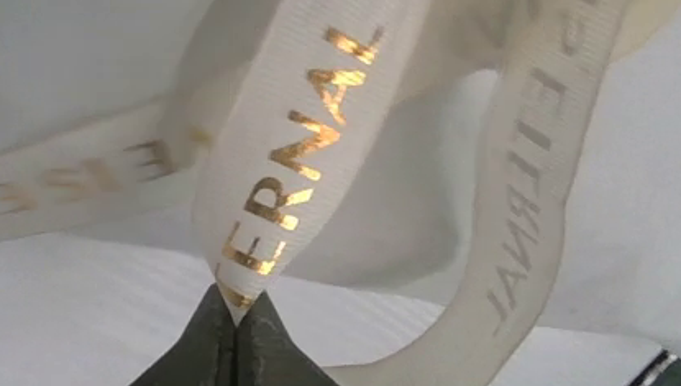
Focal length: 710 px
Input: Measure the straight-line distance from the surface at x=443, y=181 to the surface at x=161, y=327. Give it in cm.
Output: 8.8 cm
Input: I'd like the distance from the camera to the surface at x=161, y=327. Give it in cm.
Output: 19.5 cm
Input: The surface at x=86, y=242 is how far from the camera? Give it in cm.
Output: 17.2 cm
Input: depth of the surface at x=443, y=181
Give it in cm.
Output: 19.3 cm
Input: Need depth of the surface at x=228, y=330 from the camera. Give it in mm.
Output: 113 mm
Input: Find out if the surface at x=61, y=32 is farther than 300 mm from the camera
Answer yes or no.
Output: no
